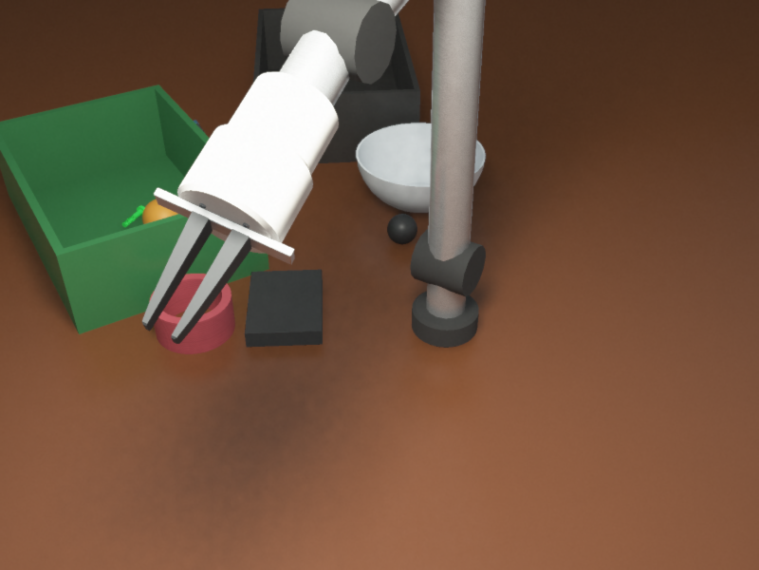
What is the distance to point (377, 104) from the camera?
1.339 metres

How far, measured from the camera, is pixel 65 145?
1.313m

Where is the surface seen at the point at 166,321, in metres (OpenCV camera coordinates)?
(-0.250, 0.043, 1.007)

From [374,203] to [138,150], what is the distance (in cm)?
40.0

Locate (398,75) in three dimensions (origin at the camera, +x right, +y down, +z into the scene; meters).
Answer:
(0.035, -0.381, 1.562)

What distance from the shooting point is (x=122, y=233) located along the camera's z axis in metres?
1.024

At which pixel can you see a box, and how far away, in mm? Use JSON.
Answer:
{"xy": [285, 309], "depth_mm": 1064}

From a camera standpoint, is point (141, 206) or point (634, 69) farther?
point (634, 69)

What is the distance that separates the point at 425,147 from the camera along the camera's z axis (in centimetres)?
135.1

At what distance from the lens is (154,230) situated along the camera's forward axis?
3.408 ft

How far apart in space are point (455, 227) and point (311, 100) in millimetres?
370

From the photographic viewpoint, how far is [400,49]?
59.31 inches

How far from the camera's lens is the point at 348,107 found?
1339 millimetres

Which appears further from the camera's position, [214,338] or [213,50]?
[213,50]

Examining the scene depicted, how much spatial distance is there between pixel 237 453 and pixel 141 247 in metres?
0.295

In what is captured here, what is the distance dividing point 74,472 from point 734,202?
100.2 cm

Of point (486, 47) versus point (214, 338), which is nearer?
point (214, 338)

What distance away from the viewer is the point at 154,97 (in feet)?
4.418
